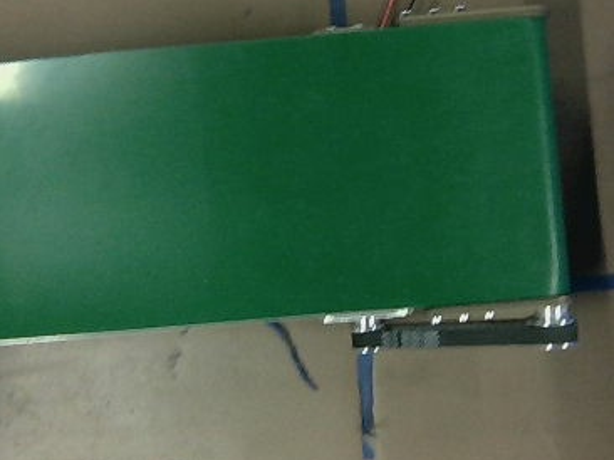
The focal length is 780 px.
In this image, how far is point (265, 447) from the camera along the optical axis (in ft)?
1.633

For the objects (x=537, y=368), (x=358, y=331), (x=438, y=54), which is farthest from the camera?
(x=537, y=368)

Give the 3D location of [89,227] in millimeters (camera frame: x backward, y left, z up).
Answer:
(-421, 114, 2)

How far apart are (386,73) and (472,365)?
0.195m

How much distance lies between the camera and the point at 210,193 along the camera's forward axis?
41.6 cm

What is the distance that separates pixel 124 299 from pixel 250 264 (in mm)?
69

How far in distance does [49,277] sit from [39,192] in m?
0.045

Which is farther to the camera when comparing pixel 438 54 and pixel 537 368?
pixel 537 368

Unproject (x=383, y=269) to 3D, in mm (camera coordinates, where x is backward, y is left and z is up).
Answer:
(-410, -40, -21)

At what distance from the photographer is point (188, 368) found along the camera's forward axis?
0.498 m

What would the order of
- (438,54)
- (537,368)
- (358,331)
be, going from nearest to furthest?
(438,54)
(358,331)
(537,368)

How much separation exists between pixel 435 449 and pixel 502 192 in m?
0.180

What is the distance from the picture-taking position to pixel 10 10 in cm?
48.9

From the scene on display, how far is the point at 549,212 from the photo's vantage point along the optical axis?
0.403 meters

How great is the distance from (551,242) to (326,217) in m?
0.119

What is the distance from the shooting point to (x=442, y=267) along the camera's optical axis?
0.408 meters

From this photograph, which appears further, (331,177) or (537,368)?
(537,368)

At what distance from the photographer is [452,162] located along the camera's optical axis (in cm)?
40.5

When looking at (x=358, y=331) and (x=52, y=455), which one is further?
(x=52, y=455)

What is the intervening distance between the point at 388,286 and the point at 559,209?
99mm

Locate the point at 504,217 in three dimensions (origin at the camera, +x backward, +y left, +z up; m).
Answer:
(-0.405, -0.104, 0.007)

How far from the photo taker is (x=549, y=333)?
40.6cm

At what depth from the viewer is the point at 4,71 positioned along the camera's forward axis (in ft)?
1.371
